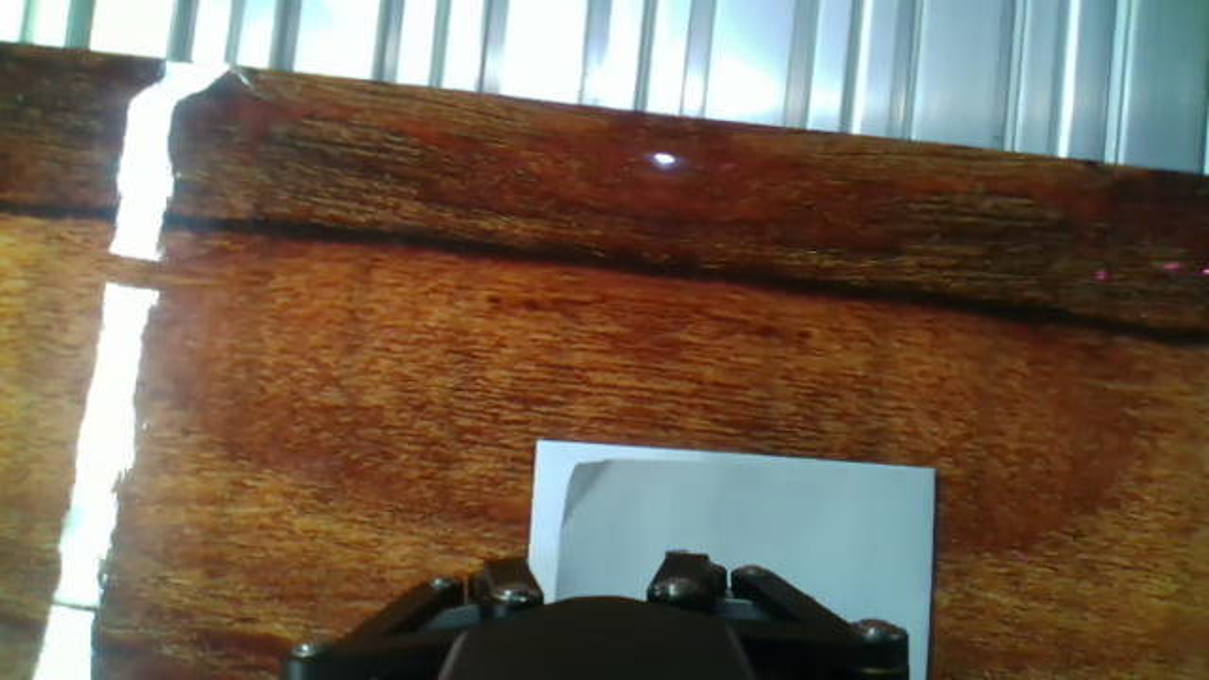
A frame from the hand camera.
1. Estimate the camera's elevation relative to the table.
It's 32.4 centimetres up.
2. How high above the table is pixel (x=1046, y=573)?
It's 0.0 centimetres up.
